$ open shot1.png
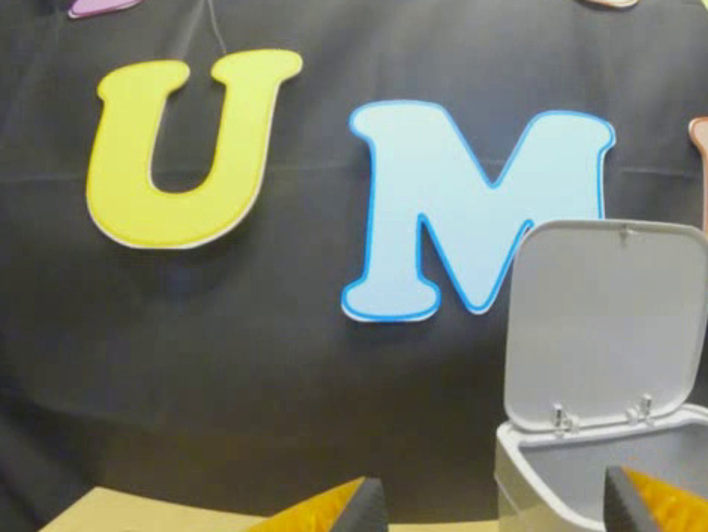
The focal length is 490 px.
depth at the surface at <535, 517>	261 mm
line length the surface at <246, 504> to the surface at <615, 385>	610 mm
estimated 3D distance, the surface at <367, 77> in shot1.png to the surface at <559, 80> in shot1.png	307 mm
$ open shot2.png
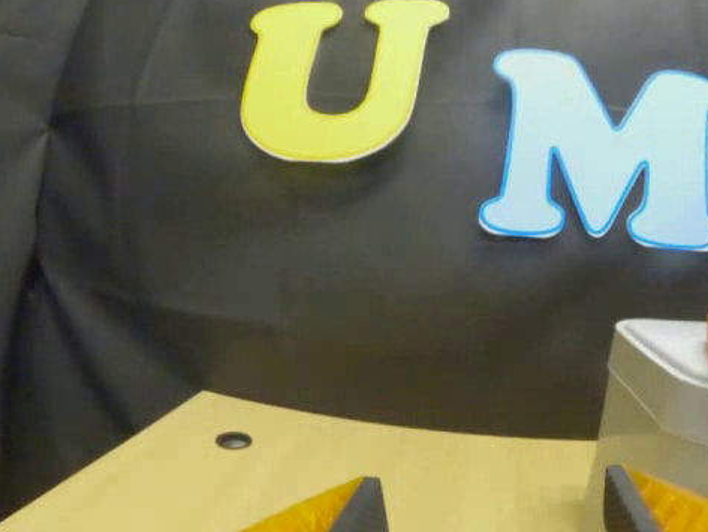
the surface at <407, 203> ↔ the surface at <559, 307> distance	306 mm
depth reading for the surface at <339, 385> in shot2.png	817 mm
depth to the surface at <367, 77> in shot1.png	669 mm
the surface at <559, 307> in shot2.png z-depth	700 mm
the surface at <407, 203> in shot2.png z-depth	741 mm
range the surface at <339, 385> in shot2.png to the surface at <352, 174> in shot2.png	405 mm
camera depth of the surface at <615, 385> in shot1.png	386 mm
